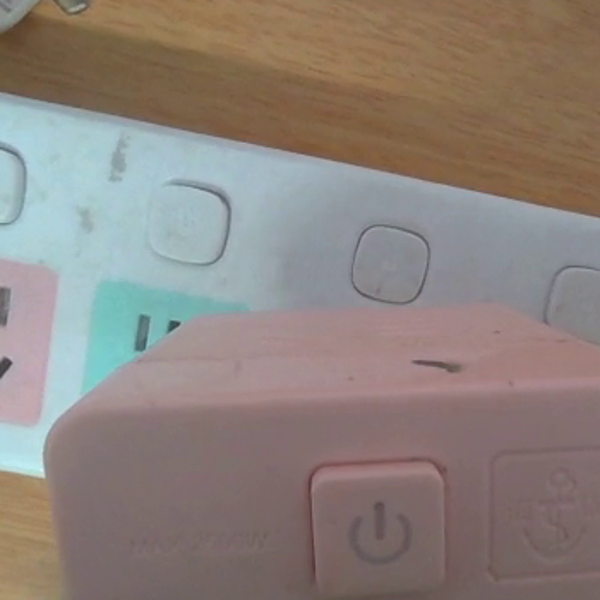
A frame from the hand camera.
the square button @ 378,513 how wide
A rough figure will do.

1 cm

What's the distance to the square button @ 378,513 from the camera position?
A) 6 cm B) 12 cm C) 9 cm

A)

